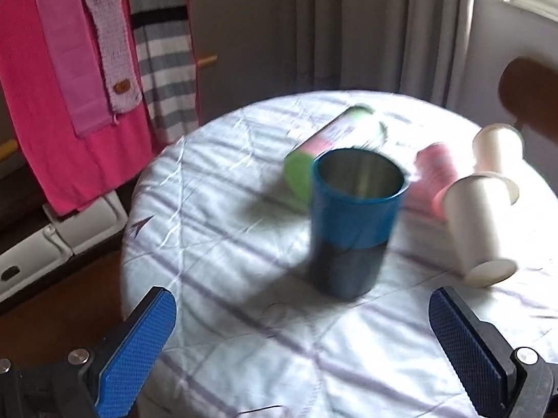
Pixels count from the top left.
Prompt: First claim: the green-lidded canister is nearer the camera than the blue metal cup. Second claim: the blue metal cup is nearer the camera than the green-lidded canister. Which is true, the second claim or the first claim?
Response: the second claim

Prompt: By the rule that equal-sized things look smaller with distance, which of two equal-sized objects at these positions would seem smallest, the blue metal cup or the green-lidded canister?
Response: the green-lidded canister

